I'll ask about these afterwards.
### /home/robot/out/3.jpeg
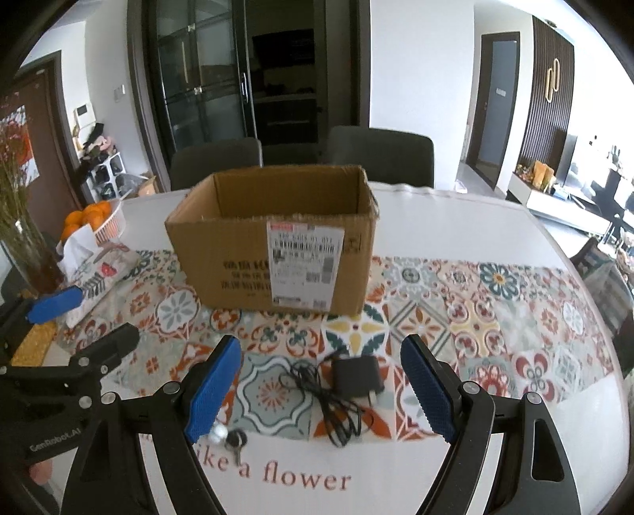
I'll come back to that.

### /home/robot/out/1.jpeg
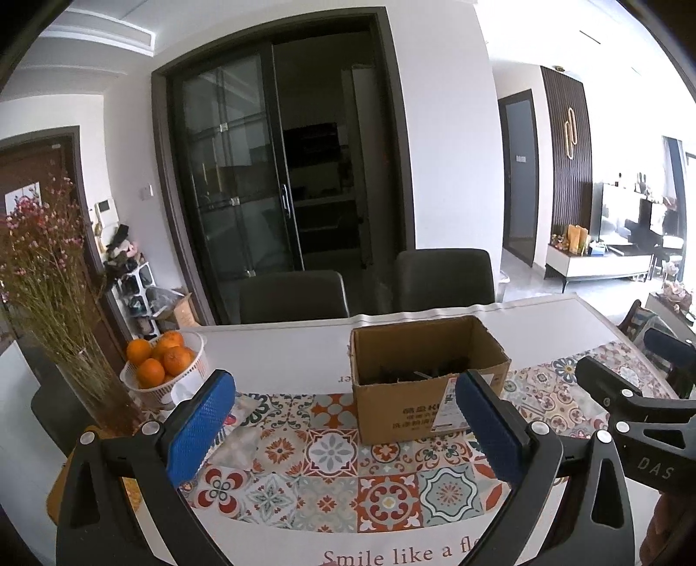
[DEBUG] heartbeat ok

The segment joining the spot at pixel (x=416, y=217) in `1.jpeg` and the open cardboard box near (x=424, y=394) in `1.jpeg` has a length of 1.296 m.
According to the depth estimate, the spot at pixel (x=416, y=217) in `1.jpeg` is 1.458 m from the camera.
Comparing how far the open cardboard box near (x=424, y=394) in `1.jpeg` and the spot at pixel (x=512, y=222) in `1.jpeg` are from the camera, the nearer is the open cardboard box near (x=424, y=394) in `1.jpeg`.
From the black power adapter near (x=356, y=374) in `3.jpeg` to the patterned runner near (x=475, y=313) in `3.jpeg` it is 0.219 m.
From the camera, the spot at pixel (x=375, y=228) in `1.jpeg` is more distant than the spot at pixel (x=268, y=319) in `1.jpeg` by 0.868 m.
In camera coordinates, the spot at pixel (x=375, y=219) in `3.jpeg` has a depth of 0.220 m.
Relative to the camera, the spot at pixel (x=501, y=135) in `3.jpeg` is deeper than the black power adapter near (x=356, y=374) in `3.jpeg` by 1.960 m.
